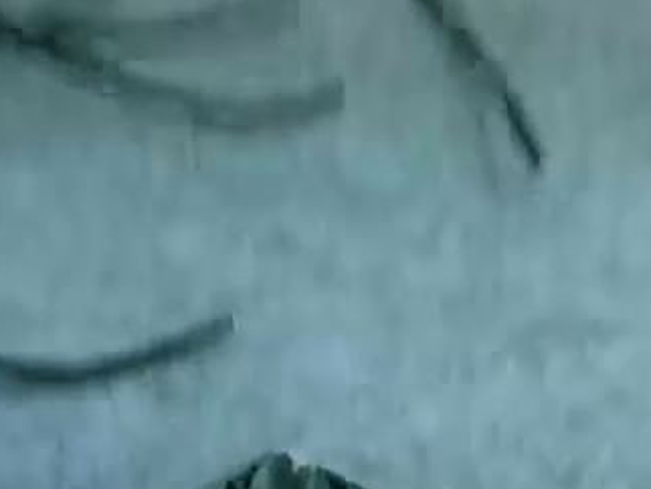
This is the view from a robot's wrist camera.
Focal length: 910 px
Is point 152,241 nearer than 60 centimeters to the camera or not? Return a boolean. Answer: true
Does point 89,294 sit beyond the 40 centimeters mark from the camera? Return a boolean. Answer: false
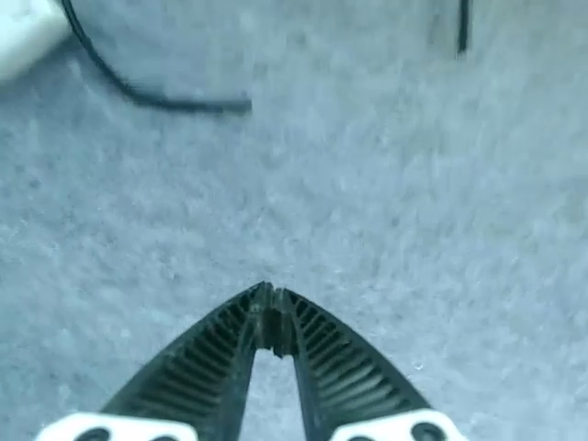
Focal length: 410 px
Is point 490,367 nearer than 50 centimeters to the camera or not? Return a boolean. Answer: true
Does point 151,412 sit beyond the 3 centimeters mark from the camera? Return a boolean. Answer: true
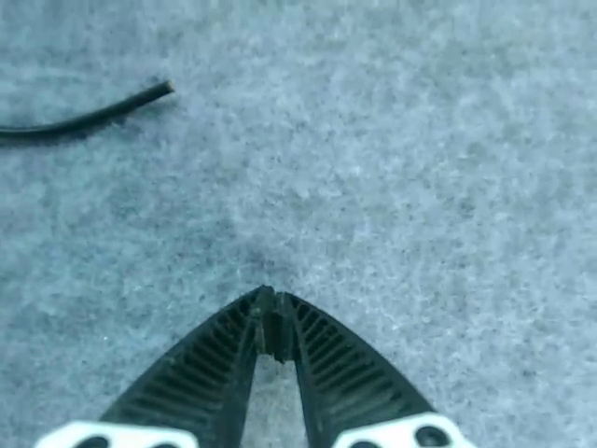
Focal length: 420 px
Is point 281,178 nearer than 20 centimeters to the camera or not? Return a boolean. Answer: true
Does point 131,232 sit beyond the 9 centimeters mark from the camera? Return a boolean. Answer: true
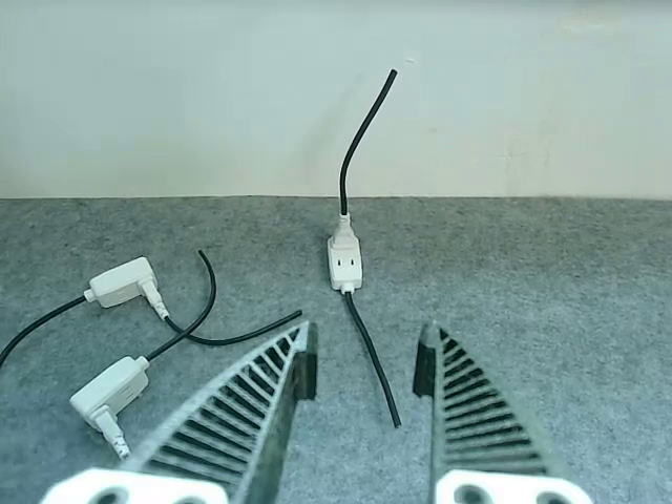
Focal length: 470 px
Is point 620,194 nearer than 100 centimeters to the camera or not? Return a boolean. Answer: true
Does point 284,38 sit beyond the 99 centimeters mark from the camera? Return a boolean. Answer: false
